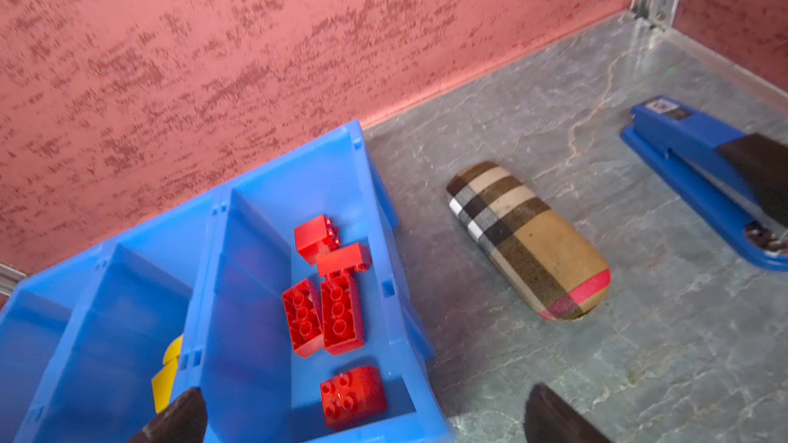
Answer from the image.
After the wrist spins the camera 360 degrees about its viewing axis, where does the blue-and-black stapler appear, left or right?
Answer:
Right.
If someone blew on the blue-and-black stapler from the side facing the middle of the photo, which way would it drift in the image, right or left?
Answer:
Right.
Suppose the picture is shown in a mirror. Does the tan plaid case located at (528,240) then appear on the right?
Answer:
No.
